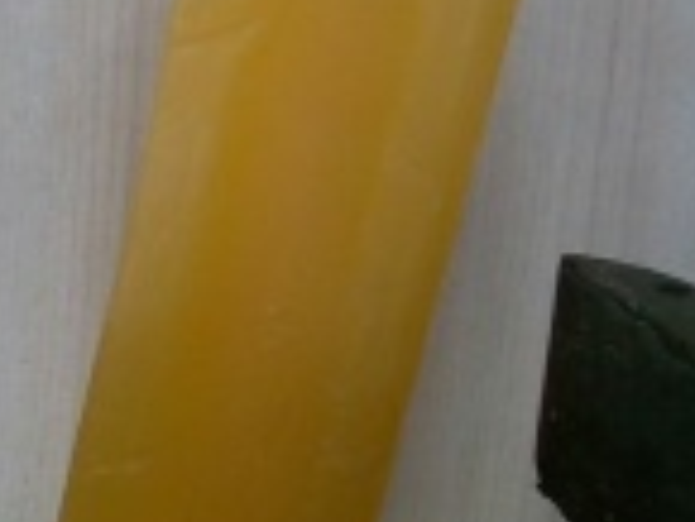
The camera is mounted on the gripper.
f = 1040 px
Taking 37cm as the threshold, is the surface at x=534, y=11 beyond it from the camera? Yes or no?

No

Taking 20cm as the threshold, is the surface at x=313, y=131 beyond it from the camera? Yes or no?

No

Taking 4cm as the threshold, is the surface at x=673, y=375 beyond it from the camera? Yes or no?

Yes

Taking 40cm as the threshold, is the surface at x=467, y=261 beyond it from the camera? Yes or no?

No

Taking 6.7cm as the threshold, is the surface at x=261, y=155 beyond it from the camera? Yes or no?

Yes

Taking 30cm as the threshold, is the surface at x=21, y=227 beyond it from the camera? Yes or no?

No

